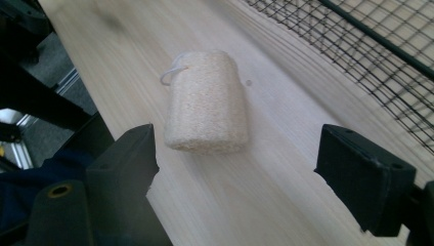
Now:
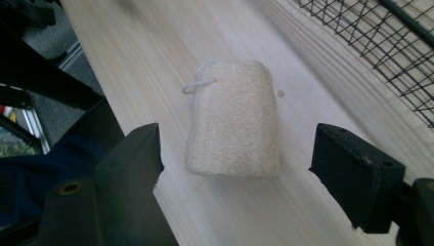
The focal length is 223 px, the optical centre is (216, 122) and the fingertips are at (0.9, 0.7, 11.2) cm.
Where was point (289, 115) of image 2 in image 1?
[256, 99]
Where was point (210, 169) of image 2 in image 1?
[183, 136]
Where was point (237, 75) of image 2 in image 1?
[205, 60]
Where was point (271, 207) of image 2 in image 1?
[248, 182]
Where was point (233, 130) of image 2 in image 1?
[202, 103]
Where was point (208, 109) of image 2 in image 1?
[181, 89]
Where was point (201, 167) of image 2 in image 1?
[176, 136]
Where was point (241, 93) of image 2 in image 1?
[208, 74]
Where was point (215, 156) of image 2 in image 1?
[187, 125]
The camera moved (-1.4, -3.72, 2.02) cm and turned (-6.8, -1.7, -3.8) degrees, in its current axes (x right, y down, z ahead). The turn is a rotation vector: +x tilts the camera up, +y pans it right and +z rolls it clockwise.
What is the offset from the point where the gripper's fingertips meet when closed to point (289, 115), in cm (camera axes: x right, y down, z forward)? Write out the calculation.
In image 1: (256, 99)
Lens distortion: small
Without the rotation = (256, 99) rotated by (6.8, 1.7, 3.8) degrees = (266, 75)
Disparity in y = 75 - 115 = -40 px
Pixels from centre = 75 - 122 = -47 px
Depth = (focal length * move down - pixels from centre * move ahead) / disparity = (223 * (-3.72) - (-47) * 2.02) / (-40) = (-829.56 - (-94.94)) / (-40) = -734.62 / (-40) = 18.4 cm
Right of the camera = (x - centre x) * depth / focal length = (289 - 216) * 18.4 / 223 = 6.0 cm
Down from the camera = (y - centre y) * depth / focal length = (115 - 122) * 18.4 / 223 = -0.6 cm
From the fingertips = (right, down, depth) - fingertips = (6.0, -0.6, 18.4) - (0.9, 0.7, 11.2) = (5.1, -1.3, 7.2) cm
Between the fingers? no
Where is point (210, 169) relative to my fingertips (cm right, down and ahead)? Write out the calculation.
In image 1: (183, 136)
Lens distortion: small
Without the rotation = (183, 136) rotated by (6.8, 1.7, 3.8) degrees = (190, 108)
Disparity in y = 108 - 169 = -61 px
Pixels from centre = 108 - 122 = -14 px
Depth = (focal length * move down - pixels from centre * move ahead) / disparity = (223 * (-3.72) - (-14) * 2.02) / (-61) = (-829.56 - (-28.28)) / (-61) = -801.28 / (-61) = 13.1 cm
Right of the camera = (x - centre x) * depth / focal length = (210 - 216) * 13.1 / 223 = -0.4 cm
Down from the camera = (y - centre y) * depth / focal length = (169 - 122) * 13.1 / 223 = 2.8 cm
From the fingertips = (right, down, depth) - fingertips = (-0.4, 2.8, 13.1) - (0.9, 0.7, 11.2) = (-1.3, 2.1, 1.9) cm
Between the fingers? no
